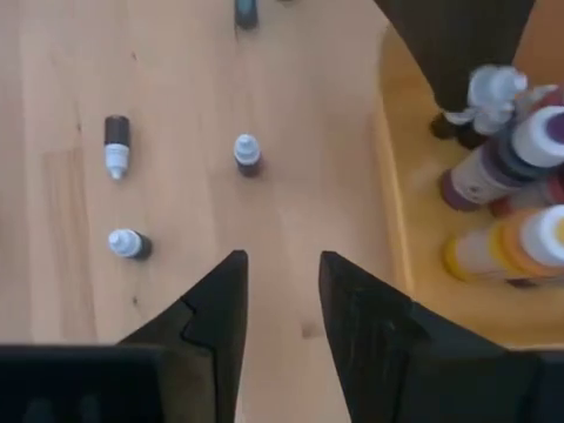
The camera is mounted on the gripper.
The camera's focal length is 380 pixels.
With respect to the fingers, the orange tray @ (561,316) is located on the right.
The gripper's remaining advance to be level with the orange tray @ (561,316) is 114 mm.
From the hand camera's perspective, the orange tray @ (561,316) is offset from the gripper centerline by 96 mm down.
